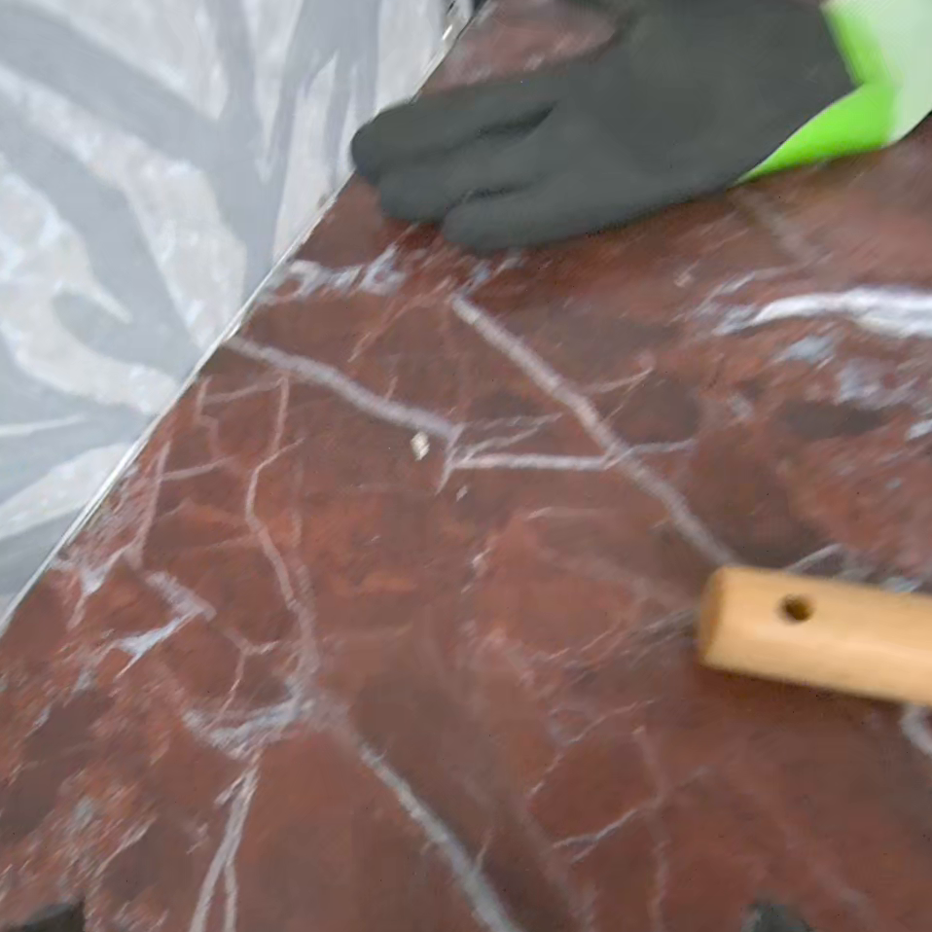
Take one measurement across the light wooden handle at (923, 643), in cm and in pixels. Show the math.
Real size ≈ 2.2 cm
Edge pixels: (915, 702), (931, 596)
Size in pixels = √((931 - 915)² + (702 - 596)²) = 107 px
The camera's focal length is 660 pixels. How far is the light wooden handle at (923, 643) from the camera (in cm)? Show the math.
Distance from the camera = focal length · real size / size in pixels = 660 · 2.2 / 107 = 13.6 cm
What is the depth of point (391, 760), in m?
0.17
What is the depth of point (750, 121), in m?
0.23
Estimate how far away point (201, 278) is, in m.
0.31
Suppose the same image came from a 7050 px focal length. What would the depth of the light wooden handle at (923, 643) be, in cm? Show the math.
Distance from the camera = focal length · real size / size in pixels = 7050 · 2.2 / 107 = 145.0 cm
